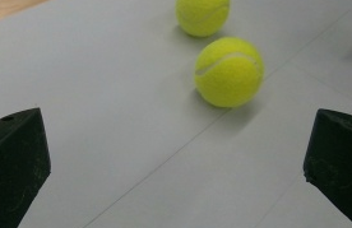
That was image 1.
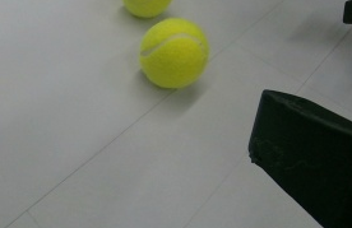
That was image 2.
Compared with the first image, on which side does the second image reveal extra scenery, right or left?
Right
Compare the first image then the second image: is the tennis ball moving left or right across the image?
Left
